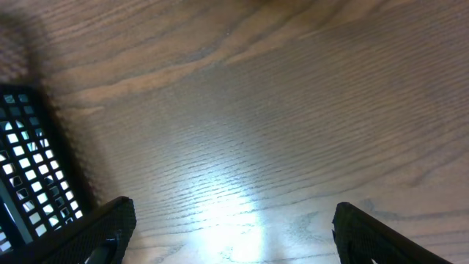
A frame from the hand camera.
<question>What's the straight-line gap from fingertip to the black basket near <46, 197>? (Unit: centimetres)</question>
<answer>I estimate 22.4cm.</answer>
